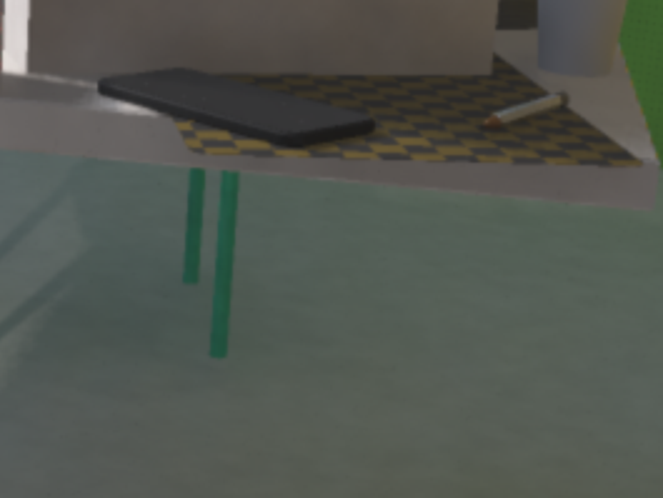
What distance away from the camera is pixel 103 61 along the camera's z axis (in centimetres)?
119.8

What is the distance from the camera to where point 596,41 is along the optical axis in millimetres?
1303

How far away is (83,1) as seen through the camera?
1.183 meters

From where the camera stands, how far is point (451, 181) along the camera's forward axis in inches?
43.80
